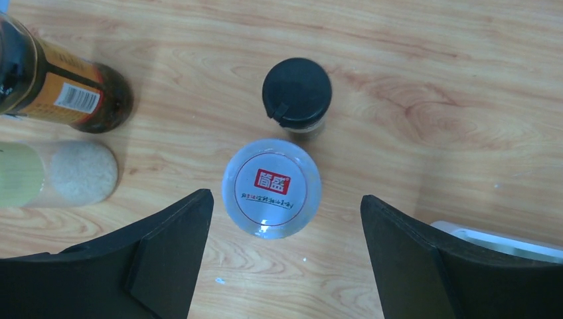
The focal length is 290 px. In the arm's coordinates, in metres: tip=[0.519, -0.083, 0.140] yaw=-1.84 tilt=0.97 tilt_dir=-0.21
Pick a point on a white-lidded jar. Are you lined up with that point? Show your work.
White-lidded jar: at (271, 188)
Where the gripper would land if lowered vertically: (288, 197)
Error right in the image ≈ -0.011 m
Error up in the image ≈ 0.004 m
Image right, in the arm's axes = (cos(yaw), sin(yaw)) = (cos(-1.84), sin(-1.84)) = (-0.266, -0.964)
Image up, in the arm's axes = (-sin(yaw), cos(yaw)) = (0.964, -0.266)
Move = error right * image right + error up * image up = -0.011 * (-0.266, -0.964) + 0.004 * (0.964, -0.266) = (0.007, 0.010) m
New position = tip + move = (0.519, -0.083) + (0.007, 0.010) = (0.526, -0.073) m
Distance to move = sqrt(0.007^2 + 0.010^2) = 0.012 m
Lined up (within 0.02 m)? 0.012 < 0.02, so yes
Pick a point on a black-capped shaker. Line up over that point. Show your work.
Black-capped shaker: at (297, 92)
Where the gripper would land if lowered vertically: (288, 197)
Error right in the image ≈ 0.004 m
Error up in the image ≈ 0.059 m
Image right, in the arm's axes = (cos(yaw), sin(yaw)) = (cos(-1.84), sin(-1.84)) = (-0.266, -0.964)
Image up, in the arm's axes = (-sin(yaw), cos(yaw)) = (0.964, -0.266)
Move = error right * image right + error up * image up = 0.004 * (-0.266, -0.964) + 0.059 * (0.964, -0.266) = (0.056, -0.020) m
New position = tip + move = (0.519, -0.083) + (0.056, -0.020) = (0.575, -0.103) m
Distance to move = sqrt(0.056^2 + (-0.020)^2) = 0.059 m
Lined up before moving (within 0.02 m)? 0.059 >= 0.02, so no
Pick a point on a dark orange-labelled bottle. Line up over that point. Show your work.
Dark orange-labelled bottle: at (63, 93)
Where the gripper would land if lowered vertically: (288, 197)
Error right in the image ≈ -0.166 m
Error up in the image ≈ 0.069 m
Image right, in the arm's axes = (cos(yaw), sin(yaw)) = (cos(-1.84), sin(-1.84)) = (-0.266, -0.964)
Image up, in the arm's axes = (-sin(yaw), cos(yaw)) = (0.964, -0.266)
Move = error right * image right + error up * image up = -0.166 * (-0.266, -0.964) + 0.069 * (0.964, -0.266) = (0.111, 0.142) m
New position = tip + move = (0.519, -0.083) + (0.111, 0.142) = (0.630, 0.059) m
Distance to move = sqrt(0.111^2 + 0.142^2) = 0.180 m
Lined up before moving (within 0.02 m)? 0.180 >= 0.02, so no
